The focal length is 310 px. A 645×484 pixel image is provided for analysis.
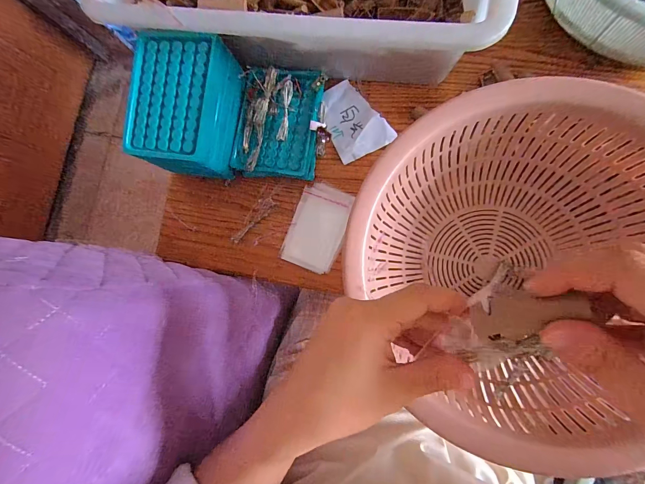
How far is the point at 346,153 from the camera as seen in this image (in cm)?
37.7

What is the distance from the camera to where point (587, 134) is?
10.33 inches

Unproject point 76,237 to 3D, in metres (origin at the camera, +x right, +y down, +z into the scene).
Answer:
(-0.820, -0.014, 1.032)

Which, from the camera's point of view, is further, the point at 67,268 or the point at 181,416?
the point at 181,416

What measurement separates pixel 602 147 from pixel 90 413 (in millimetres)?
440

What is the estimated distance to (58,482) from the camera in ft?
0.631

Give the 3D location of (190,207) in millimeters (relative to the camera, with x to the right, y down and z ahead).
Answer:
(-174, -46, 408)

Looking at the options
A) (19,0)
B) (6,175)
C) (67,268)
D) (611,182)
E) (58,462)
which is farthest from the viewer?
(6,175)

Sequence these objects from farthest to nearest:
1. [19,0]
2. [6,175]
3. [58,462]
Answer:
1. [6,175]
2. [19,0]
3. [58,462]

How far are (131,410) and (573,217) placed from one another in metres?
0.430

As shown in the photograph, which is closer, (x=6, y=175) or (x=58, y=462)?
(x=58, y=462)

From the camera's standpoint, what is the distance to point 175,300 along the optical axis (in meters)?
0.262

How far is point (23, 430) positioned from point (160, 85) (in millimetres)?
312

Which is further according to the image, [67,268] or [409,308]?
[67,268]

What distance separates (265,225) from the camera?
39.0cm

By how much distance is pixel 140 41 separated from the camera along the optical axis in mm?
328

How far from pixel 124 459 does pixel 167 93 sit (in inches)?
13.13

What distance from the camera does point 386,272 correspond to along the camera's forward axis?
0.321 meters

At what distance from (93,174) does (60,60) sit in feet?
1.148

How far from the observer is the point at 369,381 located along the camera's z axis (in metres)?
0.164

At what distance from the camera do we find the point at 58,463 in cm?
19.0

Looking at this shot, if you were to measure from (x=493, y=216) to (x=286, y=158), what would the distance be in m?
0.246

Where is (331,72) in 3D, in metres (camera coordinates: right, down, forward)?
(0.010, -0.202, 0.369)
